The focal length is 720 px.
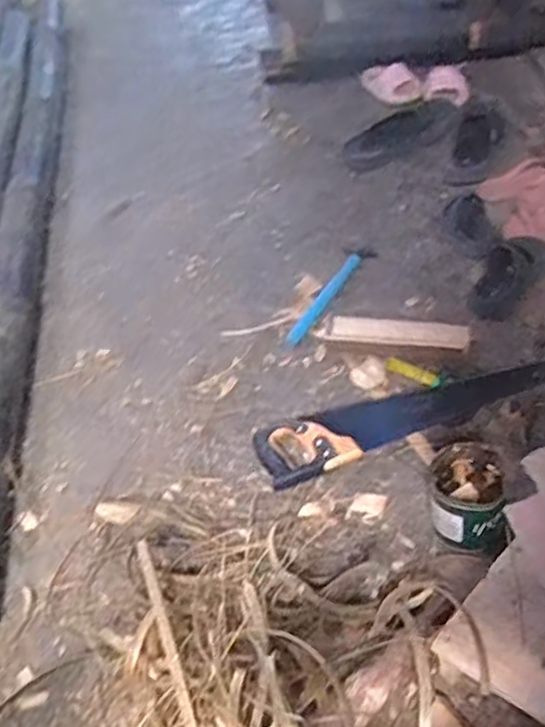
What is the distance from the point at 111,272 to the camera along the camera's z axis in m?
1.477

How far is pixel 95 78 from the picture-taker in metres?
1.903

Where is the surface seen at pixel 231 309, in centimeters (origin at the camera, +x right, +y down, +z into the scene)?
(-6.9, -9.1, 135.0)

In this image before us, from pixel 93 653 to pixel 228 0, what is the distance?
5.827ft

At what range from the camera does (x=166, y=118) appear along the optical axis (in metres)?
1.763

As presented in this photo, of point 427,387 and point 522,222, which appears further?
point 522,222

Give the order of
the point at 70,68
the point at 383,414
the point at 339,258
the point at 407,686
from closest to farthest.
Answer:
the point at 407,686
the point at 383,414
the point at 339,258
the point at 70,68

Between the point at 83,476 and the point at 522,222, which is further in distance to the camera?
the point at 522,222

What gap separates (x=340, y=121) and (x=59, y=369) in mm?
877

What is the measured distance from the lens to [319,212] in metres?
1.431

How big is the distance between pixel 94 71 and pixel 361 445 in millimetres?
1304

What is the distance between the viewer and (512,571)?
765mm

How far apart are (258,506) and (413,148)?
830 millimetres

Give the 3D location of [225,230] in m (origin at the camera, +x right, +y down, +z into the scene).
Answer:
(-0.084, -0.244, 1.453)

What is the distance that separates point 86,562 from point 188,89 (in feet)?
4.000

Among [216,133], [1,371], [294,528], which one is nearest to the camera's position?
[294,528]

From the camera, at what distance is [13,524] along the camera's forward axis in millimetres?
1082

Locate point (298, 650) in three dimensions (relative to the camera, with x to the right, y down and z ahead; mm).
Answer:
(28, 327, 782)

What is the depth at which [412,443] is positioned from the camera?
105.1 centimetres

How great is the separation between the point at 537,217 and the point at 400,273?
256 millimetres

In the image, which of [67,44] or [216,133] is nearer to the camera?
[216,133]

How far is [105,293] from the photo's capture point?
4.705 feet

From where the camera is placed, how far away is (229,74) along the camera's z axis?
182.5 centimetres
